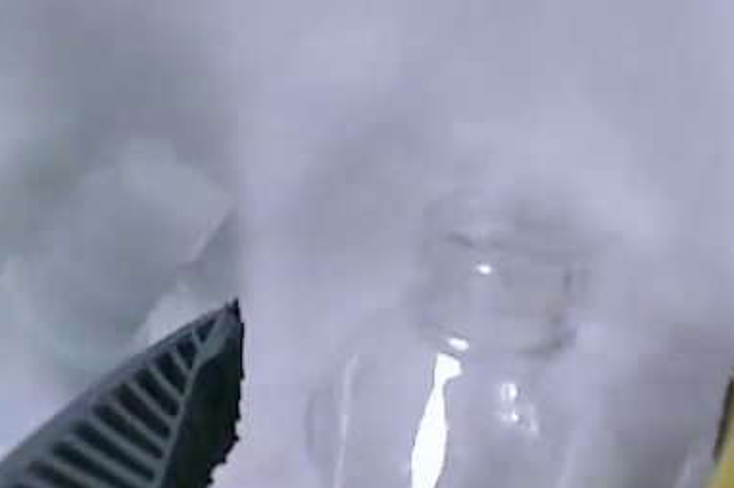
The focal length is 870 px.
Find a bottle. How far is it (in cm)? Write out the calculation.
Pixel: (464, 440)
Edges: (312, 396), (600, 396)
Span in the image = 600 - 312 = 288 px
True span ≈ 4.2 cm
Depth = focal length * true span / span in the image = 870 * 4.2 / 288 = 12.7 cm
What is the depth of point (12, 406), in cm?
12.9
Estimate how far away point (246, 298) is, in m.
0.12
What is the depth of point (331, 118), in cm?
10.8
